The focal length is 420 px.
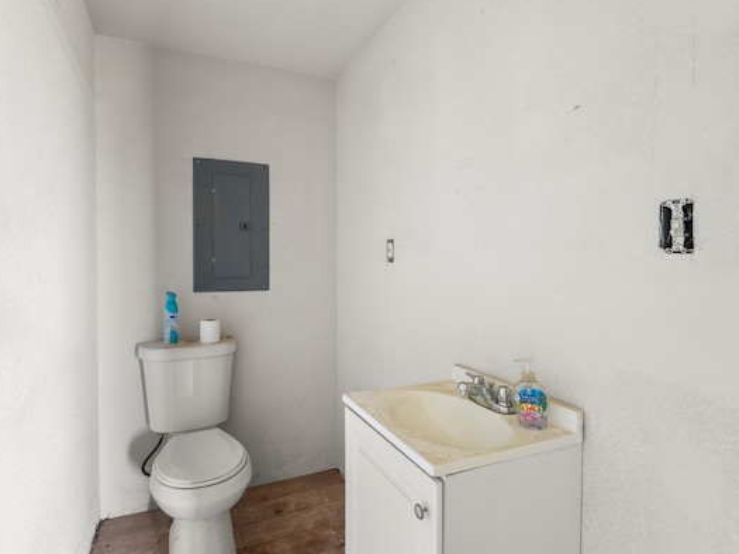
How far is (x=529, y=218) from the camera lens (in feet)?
3.81

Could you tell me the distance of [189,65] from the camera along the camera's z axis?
80.7 inches

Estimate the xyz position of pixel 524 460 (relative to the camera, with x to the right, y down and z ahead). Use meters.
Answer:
(0.35, 0.41, 0.97)

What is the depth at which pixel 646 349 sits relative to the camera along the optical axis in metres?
0.91

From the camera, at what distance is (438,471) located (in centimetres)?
87

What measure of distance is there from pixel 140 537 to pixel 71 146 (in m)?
1.64

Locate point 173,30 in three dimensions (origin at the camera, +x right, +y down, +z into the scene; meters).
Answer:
(-0.89, -1.12, 1.85)

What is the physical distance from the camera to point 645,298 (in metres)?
0.90

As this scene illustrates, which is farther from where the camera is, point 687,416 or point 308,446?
point 308,446

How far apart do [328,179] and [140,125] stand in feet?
3.21

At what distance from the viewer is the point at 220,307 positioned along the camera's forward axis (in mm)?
2152

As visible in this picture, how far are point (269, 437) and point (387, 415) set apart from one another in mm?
1383

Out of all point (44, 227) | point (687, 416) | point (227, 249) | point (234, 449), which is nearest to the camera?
point (687, 416)

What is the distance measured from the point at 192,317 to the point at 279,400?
66cm

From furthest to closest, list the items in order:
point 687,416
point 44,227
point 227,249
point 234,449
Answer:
point 227,249, point 234,449, point 44,227, point 687,416

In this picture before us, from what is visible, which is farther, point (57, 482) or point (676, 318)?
point (57, 482)

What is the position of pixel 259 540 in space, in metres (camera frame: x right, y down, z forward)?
(-0.47, 1.13, 1.80)

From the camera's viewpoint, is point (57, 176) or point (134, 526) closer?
point (57, 176)

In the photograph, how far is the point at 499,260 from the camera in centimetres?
127

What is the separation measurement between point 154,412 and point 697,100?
7.07 ft

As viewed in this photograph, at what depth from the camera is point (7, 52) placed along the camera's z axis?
89 cm

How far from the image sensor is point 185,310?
2069 millimetres

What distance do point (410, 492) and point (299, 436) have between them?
5.00ft
